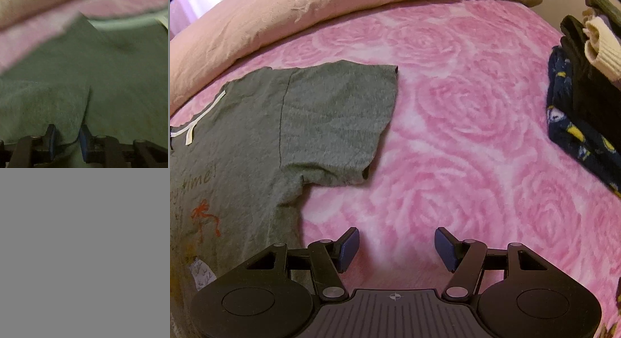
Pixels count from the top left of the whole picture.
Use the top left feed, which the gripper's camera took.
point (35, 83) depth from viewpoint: 19.8 cm
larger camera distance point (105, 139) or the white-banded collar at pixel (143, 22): The white-banded collar at pixel (143, 22)
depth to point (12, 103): 17.8 cm
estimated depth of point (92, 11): 25.6 cm
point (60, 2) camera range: 27.8 cm
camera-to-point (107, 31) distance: 22.0 cm
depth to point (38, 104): 17.5 cm
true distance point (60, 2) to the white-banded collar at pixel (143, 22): 14.1 cm
